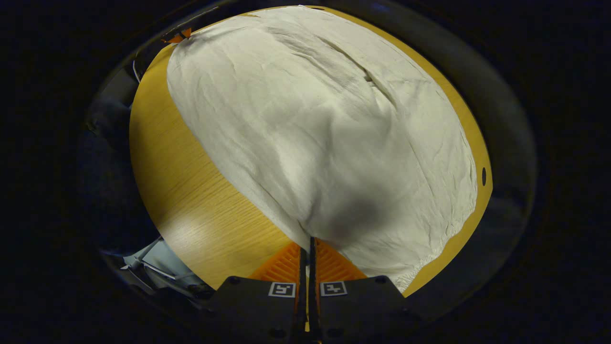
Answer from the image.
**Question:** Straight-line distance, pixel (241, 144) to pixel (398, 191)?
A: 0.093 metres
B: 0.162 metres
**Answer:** B

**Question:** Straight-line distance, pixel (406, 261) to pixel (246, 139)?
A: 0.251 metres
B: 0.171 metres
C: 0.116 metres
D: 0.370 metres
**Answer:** A

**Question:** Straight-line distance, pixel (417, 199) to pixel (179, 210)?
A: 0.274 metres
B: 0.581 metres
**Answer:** A

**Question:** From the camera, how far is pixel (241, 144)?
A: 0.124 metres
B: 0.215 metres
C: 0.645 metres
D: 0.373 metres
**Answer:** A

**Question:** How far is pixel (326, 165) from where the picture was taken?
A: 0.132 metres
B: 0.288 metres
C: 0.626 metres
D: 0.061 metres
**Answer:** A

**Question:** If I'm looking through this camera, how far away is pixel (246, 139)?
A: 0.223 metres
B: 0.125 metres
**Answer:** B

